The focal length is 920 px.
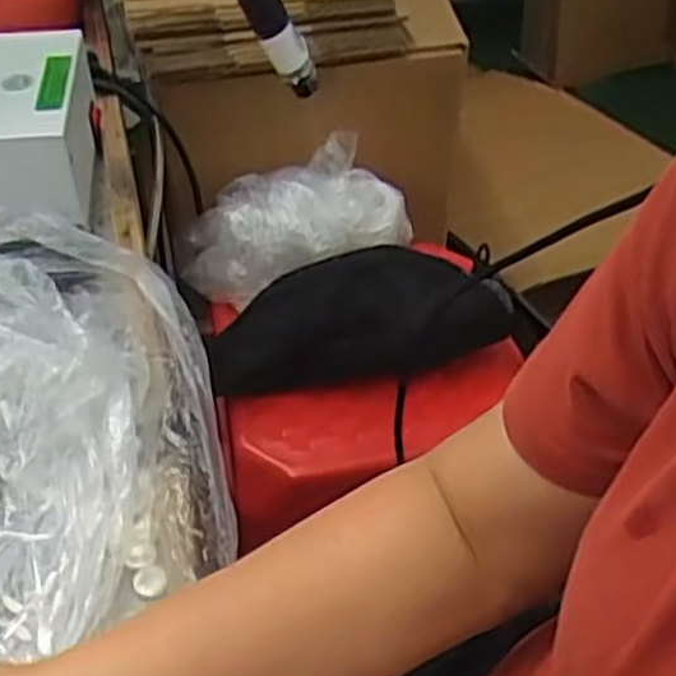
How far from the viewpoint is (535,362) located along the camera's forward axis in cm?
37.2

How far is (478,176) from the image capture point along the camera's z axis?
1394 mm

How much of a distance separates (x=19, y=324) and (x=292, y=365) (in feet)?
1.038

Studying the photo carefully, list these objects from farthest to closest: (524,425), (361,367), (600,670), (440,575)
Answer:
(361,367) > (440,575) > (524,425) > (600,670)

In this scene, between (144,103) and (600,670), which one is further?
(144,103)

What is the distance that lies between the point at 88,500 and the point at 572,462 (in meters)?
0.304

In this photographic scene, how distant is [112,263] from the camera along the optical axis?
0.624 m

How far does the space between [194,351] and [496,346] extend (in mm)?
339

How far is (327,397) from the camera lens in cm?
82.1

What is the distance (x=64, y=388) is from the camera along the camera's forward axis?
0.513m

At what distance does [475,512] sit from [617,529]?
0.118 metres

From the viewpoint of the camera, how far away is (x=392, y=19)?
2.853 ft

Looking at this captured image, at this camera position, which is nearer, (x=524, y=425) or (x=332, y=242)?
(x=524, y=425)

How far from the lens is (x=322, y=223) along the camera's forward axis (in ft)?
2.888

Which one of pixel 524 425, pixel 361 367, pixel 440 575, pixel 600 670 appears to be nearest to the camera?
pixel 600 670

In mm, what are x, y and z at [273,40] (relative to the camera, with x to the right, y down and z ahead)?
(-47, -216, 666)

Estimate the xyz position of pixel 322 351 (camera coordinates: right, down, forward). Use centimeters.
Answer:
(-1.4, 1.2, 79.8)

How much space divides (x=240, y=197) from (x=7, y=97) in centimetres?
25.9

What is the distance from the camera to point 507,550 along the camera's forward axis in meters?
0.400

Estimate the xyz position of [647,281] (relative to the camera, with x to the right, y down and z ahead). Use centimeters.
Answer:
(10.1, -1.9, 30.7)

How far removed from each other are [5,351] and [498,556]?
287 millimetres

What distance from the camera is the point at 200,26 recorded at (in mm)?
842

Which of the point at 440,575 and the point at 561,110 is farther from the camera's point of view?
the point at 561,110
